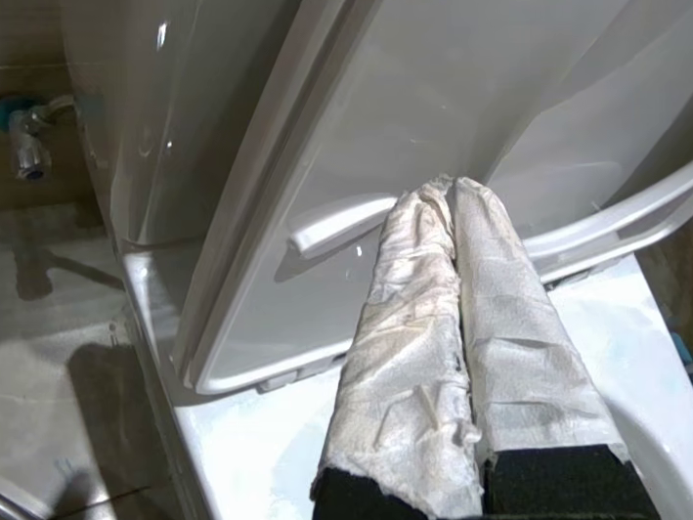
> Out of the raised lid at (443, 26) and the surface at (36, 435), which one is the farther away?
The farther one is the surface at (36, 435).
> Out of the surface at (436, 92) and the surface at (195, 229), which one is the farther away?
The farther one is the surface at (195, 229).
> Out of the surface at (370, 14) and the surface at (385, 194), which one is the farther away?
The farther one is the surface at (385, 194).
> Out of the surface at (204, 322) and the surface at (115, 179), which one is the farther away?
The farther one is the surface at (115, 179).
